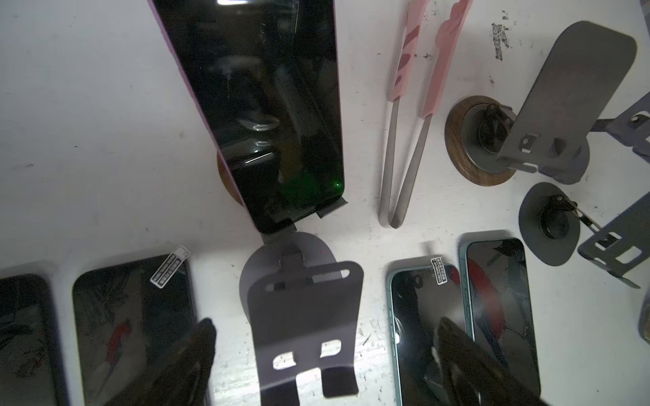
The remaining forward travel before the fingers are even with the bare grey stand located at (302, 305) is 1.3 centimetres.
